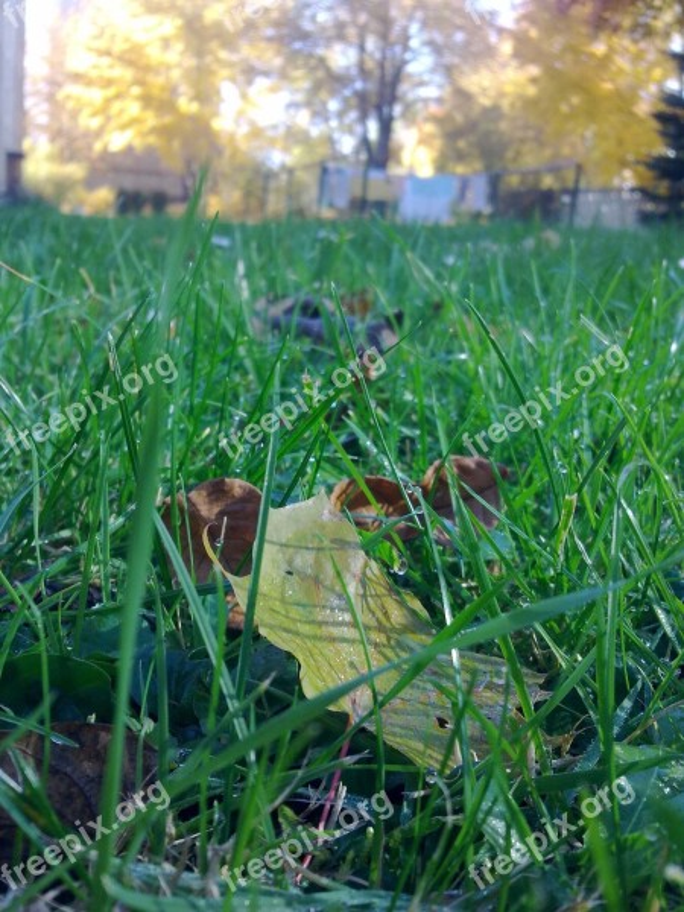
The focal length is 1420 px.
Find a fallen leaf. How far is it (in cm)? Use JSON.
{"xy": [386, 617], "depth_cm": 40.4}
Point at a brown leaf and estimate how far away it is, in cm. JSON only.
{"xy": [430, 493], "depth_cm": 47.1}
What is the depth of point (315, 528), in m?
0.397
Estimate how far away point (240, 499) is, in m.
0.466
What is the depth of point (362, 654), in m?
0.388
